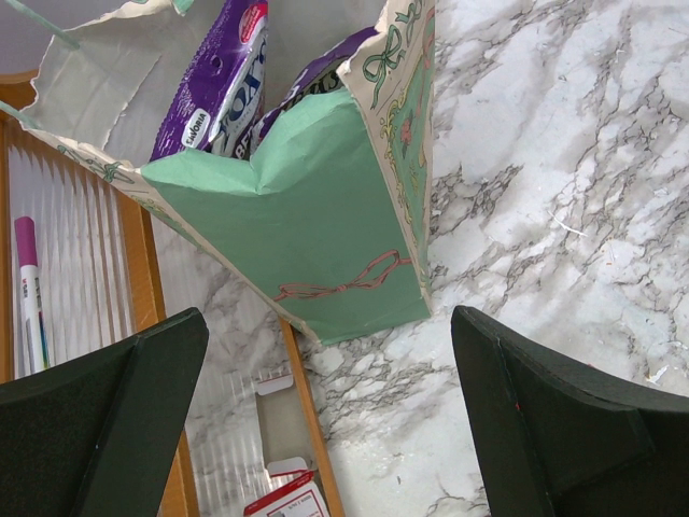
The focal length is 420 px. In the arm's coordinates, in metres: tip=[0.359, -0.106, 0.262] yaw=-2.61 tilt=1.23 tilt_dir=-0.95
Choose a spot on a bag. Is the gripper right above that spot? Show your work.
Bag: at (319, 220)
Spot straight below the gripper: (409, 374)
Offset right in the picture ≈ -0.017 m
Offset up in the picture ≈ 0.059 m
Picture right, in the arm's axes = (cos(yaw), sin(yaw)) = (cos(-2.61), sin(-2.61)) = (-0.862, -0.507)
Picture up, in the arm's axes = (-sin(yaw), cos(yaw)) = (0.507, -0.862)
Move = offset right × picture right + offset up × picture up = -0.017 × (-0.862, -0.507) + 0.059 × (0.507, -0.862) = (0.045, -0.042) m
New position = tip + move = (0.359, -0.106) + (0.045, -0.042) = (0.404, -0.148) m
Distance to move = √(0.045² + (-0.042)²) = 0.062 m
Lined up (within 0.02 m)? 0.062 ≥ 0.02, so no
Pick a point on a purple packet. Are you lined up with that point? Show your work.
Purple packet: at (216, 108)
Spot straight below the gripper: (409, 374)
Offset right in the picture ≈ -0.076 m
Offset up in the picture ≈ 0.133 m
Picture right, in the arm's axes = (cos(yaw), sin(yaw)) = (cos(-2.61), sin(-2.61)) = (-0.862, -0.507)
Picture up, in the arm's axes = (-sin(yaw), cos(yaw)) = (0.507, -0.862)
Move = offset right × picture right + offset up × picture up = -0.076 × (-0.862, -0.507) + 0.133 × (0.507, -0.862) = (0.133, -0.076) m
New position = tip + move = (0.359, -0.106) + (0.133, -0.076) = (0.492, -0.182) m
Distance to move = √(0.133² + (-0.076)²) = 0.153 m
Lined up (within 0.02 m)? 0.153 ≥ 0.02, so no
